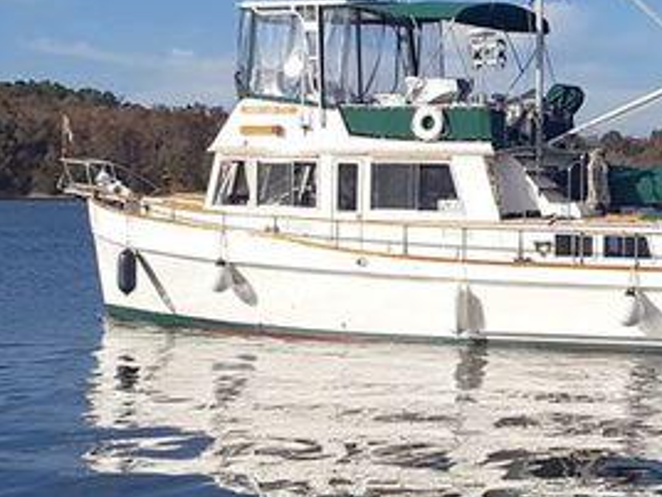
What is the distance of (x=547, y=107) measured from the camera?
87.5 ft

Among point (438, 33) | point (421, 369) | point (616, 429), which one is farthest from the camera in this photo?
point (438, 33)

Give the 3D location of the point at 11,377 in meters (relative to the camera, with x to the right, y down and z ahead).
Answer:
(-4.53, 1.82, 23.35)

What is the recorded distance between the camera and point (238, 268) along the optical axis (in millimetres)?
26288

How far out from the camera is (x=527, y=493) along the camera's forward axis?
14.6 meters

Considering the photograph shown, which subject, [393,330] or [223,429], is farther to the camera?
[393,330]

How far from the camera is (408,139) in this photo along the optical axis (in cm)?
2576

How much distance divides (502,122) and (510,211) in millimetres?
1443

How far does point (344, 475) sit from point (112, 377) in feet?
27.2

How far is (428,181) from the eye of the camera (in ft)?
84.7

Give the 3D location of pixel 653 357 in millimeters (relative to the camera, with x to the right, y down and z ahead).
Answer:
(4772, 1615, 23678)

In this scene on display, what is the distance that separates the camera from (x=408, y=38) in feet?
90.6

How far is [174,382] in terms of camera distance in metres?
22.4

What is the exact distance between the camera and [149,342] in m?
26.7

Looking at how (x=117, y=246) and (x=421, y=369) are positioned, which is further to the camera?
(x=117, y=246)

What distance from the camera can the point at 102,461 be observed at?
16.6 metres

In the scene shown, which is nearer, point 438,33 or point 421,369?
point 421,369

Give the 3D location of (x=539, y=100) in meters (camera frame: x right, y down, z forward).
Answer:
(3.38, -2.40, 25.90)

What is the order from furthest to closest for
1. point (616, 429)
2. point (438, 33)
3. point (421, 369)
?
point (438, 33) → point (421, 369) → point (616, 429)

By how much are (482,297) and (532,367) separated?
1.80m

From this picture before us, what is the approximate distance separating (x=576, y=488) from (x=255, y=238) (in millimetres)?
11753

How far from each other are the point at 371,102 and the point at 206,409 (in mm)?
8706

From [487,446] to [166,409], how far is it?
4.72m
